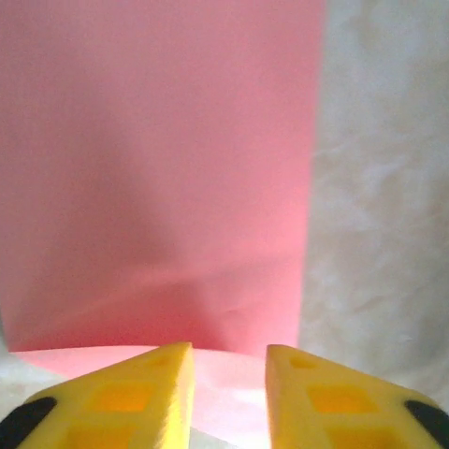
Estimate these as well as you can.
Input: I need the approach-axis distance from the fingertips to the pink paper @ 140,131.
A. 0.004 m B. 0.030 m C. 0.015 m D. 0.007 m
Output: B. 0.030 m
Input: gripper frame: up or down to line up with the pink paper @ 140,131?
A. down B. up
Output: B. up
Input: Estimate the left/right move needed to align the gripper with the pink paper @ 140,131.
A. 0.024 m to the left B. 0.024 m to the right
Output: A. 0.024 m to the left
